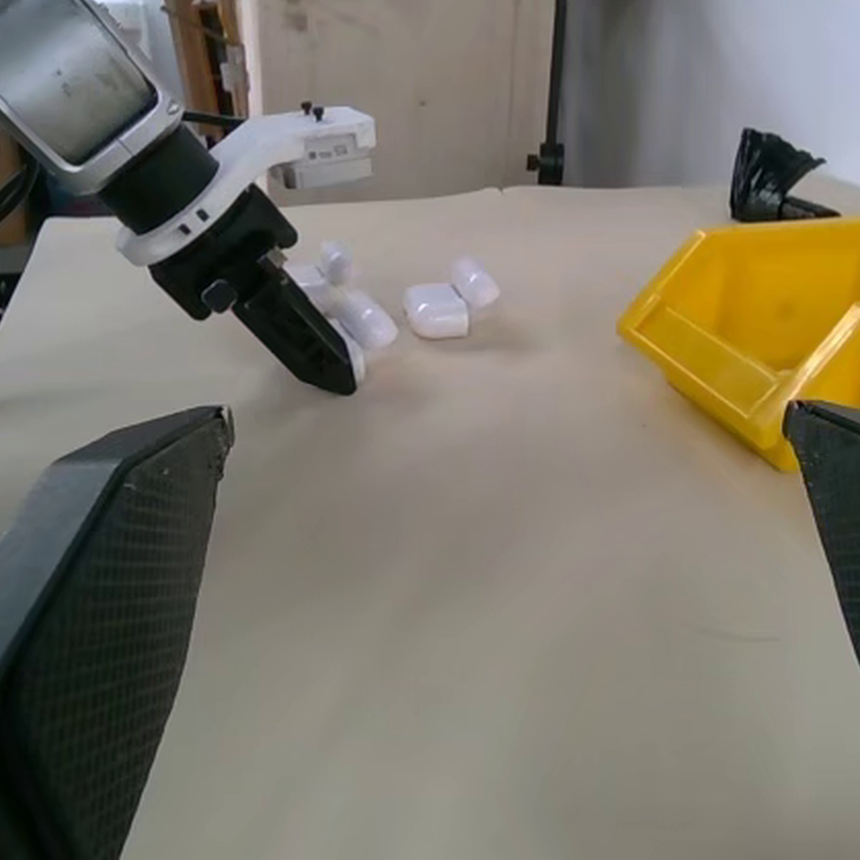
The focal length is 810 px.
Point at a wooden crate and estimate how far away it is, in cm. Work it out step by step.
Position in the image: (401, 50)
Opposite edges: (243, 45), (551, 45)
Size in the image = 551 - 243 = 308 px
Actual size: about 39.7 cm
Depth = focal length * actual size / size in the image = 810 * 39.7 / 308 = 104.4 cm
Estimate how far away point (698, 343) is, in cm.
37.1
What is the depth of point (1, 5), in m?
0.284
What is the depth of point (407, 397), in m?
0.402
